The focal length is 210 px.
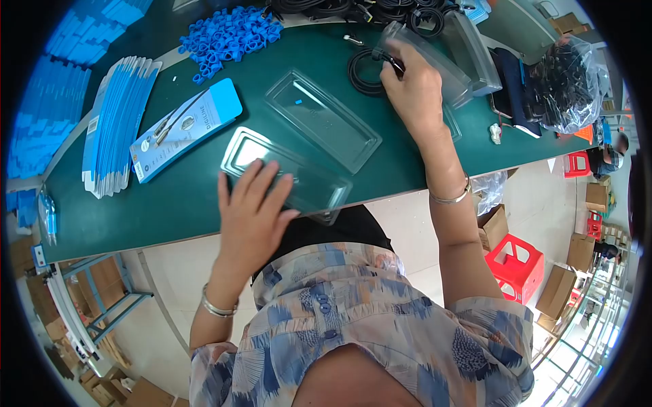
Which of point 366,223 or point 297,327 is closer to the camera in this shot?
point 297,327

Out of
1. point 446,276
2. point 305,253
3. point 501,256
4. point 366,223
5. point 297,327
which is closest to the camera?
point 297,327

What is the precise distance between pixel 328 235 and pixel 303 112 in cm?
23.9

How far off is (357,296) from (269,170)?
180mm

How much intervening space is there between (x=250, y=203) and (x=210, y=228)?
0.10 m

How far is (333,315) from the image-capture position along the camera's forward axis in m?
0.22

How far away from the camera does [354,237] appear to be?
40.8 centimetres

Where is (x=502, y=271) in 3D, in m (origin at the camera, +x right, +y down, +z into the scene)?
(1.274, 0.497, 1.038)

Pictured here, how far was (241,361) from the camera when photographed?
0.16 m

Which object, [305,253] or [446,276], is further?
[305,253]

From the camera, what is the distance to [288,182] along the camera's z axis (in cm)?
24.8

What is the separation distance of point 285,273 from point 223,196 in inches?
8.10

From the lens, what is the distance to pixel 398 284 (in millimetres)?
229

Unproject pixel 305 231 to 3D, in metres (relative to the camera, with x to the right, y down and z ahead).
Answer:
(-0.042, 0.059, 0.416)

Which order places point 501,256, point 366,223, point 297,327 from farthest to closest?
point 501,256, point 366,223, point 297,327

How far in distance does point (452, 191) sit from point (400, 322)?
0.587ft

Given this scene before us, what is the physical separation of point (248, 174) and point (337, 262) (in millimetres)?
227

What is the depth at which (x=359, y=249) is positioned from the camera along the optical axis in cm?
39.0

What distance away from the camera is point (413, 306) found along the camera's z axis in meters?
0.20

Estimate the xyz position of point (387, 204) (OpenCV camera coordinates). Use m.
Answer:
(0.325, 0.009, 1.072)

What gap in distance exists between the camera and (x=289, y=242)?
0.41 m

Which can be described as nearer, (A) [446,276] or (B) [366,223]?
(A) [446,276]

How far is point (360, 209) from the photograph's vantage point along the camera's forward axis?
51.1 centimetres
